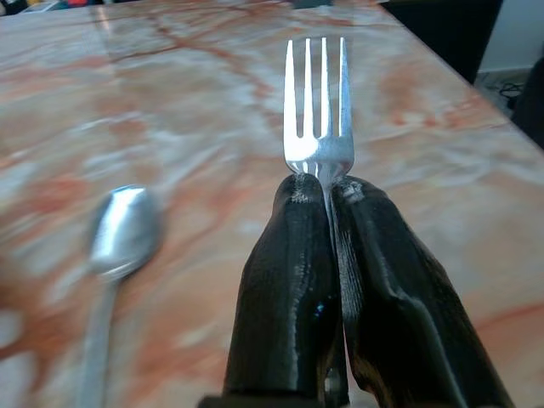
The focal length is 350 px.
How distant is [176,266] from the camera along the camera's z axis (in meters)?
0.18

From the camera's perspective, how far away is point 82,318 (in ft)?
0.54

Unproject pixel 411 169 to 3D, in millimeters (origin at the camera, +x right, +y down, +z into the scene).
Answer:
(91, -20, 225)

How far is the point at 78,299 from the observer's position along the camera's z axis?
0.562 ft

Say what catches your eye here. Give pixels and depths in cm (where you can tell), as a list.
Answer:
- fork (322, 101)
- spoon (119, 233): 17.8 cm

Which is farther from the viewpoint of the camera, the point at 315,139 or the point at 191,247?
the point at 191,247

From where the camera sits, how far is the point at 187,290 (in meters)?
0.17

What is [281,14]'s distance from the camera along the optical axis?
20.36 inches

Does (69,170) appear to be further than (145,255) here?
Yes

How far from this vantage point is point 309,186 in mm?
87

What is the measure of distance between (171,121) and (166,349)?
20.7 cm

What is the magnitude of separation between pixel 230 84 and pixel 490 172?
24.4cm

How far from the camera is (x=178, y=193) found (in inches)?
8.95

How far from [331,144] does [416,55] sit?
0.31 meters

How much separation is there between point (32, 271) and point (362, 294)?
195 millimetres

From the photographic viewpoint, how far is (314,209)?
0.08 meters

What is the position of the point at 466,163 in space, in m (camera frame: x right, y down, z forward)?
(0.127, -0.024, 0.224)

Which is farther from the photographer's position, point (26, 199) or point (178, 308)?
point (26, 199)
